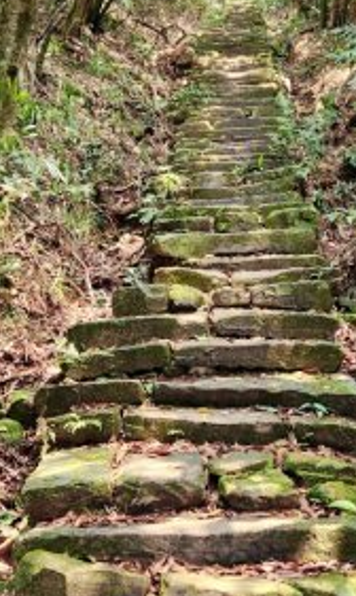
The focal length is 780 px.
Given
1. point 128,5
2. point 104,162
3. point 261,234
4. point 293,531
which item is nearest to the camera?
point 293,531

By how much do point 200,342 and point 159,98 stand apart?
6350 mm

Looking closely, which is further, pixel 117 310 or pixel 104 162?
pixel 104 162

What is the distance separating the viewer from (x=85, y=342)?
4.78 metres

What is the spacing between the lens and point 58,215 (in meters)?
6.28

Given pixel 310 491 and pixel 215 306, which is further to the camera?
pixel 215 306

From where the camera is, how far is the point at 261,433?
3.82m

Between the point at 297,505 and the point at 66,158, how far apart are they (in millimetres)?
4713

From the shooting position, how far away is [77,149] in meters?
7.52

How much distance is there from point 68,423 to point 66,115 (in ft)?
15.0

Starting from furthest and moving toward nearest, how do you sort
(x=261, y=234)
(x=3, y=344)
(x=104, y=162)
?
(x=104, y=162), (x=261, y=234), (x=3, y=344)

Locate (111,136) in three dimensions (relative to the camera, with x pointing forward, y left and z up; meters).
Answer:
(8.32, 0.72, 1.73)

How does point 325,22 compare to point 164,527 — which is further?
point 325,22

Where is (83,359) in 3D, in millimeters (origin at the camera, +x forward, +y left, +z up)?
(4467, 545, -354)

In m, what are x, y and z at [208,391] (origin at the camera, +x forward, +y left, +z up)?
(4.15, -0.16, -0.50)

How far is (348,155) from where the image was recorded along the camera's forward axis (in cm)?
720

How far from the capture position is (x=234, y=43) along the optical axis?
42.6 ft

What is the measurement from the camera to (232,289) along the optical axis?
17.1ft

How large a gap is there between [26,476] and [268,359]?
150 cm

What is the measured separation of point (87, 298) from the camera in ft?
18.9

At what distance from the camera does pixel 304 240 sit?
587 cm

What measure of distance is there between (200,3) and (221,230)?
12.8 metres

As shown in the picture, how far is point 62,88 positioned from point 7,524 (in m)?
5.77
